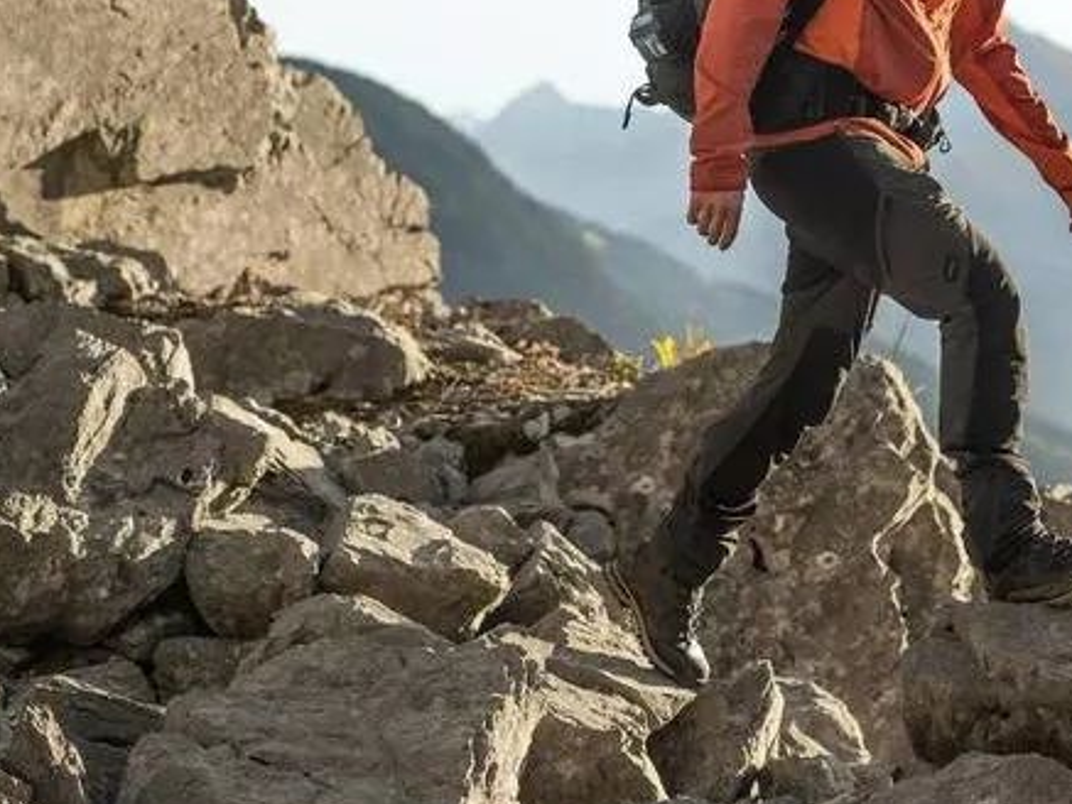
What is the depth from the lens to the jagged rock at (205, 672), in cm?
678.9
